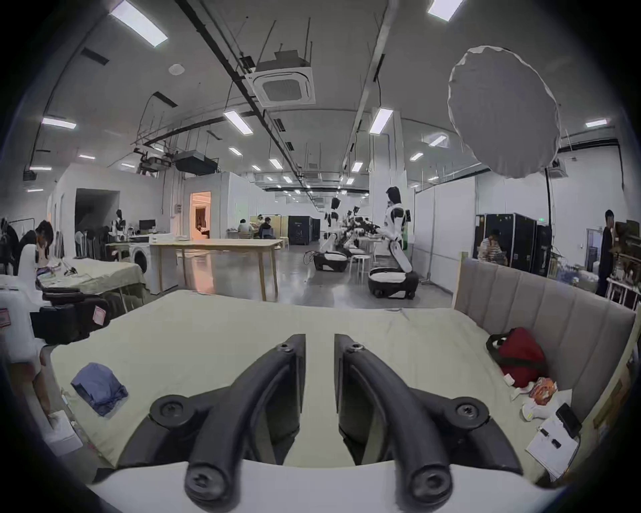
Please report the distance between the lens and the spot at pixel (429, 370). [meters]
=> 0.5 m
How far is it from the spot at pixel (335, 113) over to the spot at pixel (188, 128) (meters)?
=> 4.8 m
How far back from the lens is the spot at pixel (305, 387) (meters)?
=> 0.5 m
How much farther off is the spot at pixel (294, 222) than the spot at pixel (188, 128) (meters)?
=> 4.8 m
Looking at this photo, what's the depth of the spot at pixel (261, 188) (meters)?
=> 8.2 m
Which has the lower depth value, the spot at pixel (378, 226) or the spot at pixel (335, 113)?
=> The spot at pixel (378, 226)
